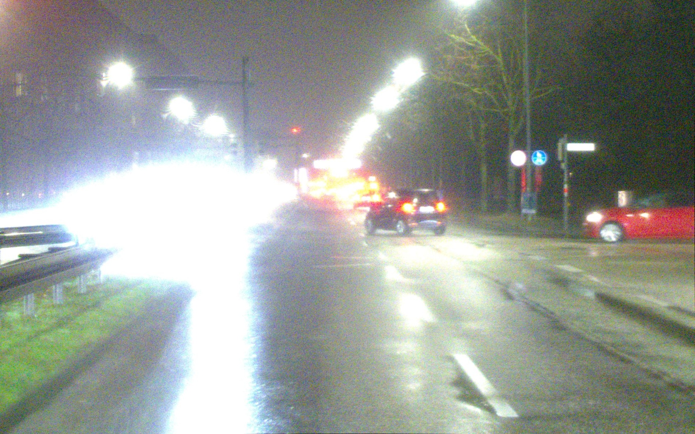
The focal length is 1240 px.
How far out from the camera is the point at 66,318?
480 inches

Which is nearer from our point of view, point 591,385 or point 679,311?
point 591,385

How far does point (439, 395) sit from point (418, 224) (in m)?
30.2

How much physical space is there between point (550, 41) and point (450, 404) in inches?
2020

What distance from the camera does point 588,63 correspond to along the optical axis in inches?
2096

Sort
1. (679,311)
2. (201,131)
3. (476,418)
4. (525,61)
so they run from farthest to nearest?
(525,61) > (201,131) > (679,311) > (476,418)

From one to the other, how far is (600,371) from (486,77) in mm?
45440

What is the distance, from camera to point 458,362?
11315 millimetres

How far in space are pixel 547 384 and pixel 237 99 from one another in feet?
107

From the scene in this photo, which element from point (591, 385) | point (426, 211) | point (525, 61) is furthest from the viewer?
point (525, 61)

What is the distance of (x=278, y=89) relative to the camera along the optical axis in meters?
42.1

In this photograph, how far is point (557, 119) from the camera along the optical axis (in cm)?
5255

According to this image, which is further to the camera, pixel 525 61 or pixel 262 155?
pixel 525 61

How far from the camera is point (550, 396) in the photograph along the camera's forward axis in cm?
941

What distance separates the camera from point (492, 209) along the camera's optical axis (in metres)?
53.0

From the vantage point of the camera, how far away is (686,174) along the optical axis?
2429 inches

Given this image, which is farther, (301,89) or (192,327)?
(301,89)

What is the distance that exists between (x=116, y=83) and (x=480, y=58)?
1018 inches

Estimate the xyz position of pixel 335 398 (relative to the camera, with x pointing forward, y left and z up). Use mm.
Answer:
(9395, 74, -1397)

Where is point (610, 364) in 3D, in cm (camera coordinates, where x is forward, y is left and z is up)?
(1115, -239, -136)

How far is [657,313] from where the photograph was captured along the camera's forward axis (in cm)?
1526

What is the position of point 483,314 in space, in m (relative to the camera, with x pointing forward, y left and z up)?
(14.97, -1.66, -1.23)

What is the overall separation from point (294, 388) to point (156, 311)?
4828 mm
